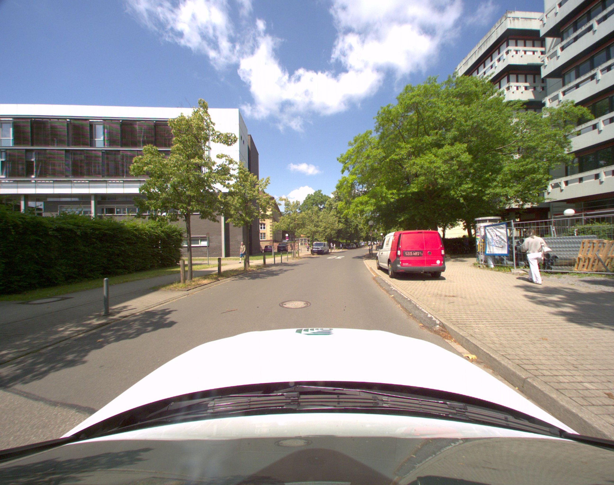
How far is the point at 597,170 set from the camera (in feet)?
68.1

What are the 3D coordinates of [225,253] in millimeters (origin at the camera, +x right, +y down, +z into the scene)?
(-10198, 1503, 27403)

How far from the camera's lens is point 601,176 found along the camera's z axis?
20385 mm

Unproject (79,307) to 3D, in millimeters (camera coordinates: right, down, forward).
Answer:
(-5888, 1647, 5823)

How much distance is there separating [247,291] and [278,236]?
223ft

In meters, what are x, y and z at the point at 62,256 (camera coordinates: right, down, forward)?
(-9.61, 0.60, 8.87)

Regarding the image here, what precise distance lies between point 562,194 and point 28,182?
5670 centimetres

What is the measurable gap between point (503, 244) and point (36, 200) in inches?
1764

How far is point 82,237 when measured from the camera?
9.64 meters

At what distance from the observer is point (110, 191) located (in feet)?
84.6

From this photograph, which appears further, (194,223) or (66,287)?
(194,223)

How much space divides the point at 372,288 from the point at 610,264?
351 inches

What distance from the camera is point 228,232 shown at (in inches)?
1089

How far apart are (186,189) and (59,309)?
629 centimetres

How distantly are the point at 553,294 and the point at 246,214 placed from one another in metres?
13.7

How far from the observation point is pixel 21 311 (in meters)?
5.39

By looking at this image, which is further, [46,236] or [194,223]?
[194,223]

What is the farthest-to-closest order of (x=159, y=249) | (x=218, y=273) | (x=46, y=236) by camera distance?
(x=159, y=249), (x=218, y=273), (x=46, y=236)

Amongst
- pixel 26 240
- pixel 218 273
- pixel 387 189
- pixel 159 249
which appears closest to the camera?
pixel 26 240

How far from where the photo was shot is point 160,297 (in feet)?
22.3

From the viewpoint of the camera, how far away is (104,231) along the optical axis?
10558 millimetres

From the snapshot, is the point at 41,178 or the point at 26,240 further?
the point at 41,178

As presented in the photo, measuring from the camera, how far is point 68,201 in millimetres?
26503
